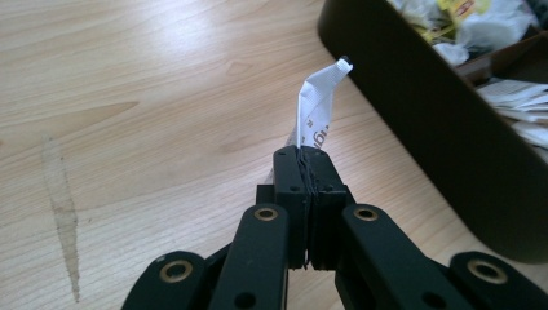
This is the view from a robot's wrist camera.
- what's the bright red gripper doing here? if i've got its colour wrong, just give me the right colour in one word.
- black
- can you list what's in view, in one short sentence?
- there's a black gripper holding a piece of white printed paper or wrapper, a wood-grain tabletop, and a dark container with crumpled wrappers and white packets or papers in it.
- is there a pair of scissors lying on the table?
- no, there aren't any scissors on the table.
- What distance separates the tray wall at [414, 110] from the camera? Report lengths in centimetres.
- I'd estimate 18.1 centimetres.
